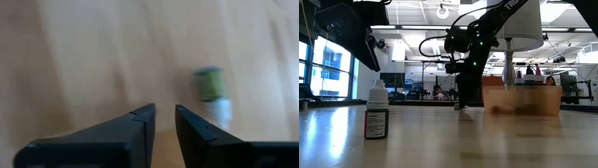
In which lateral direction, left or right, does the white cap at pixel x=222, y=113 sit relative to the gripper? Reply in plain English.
The white cap at pixel x=222, y=113 is positioned to the gripper's right.

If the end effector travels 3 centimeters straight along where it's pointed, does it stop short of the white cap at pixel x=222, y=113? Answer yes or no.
no

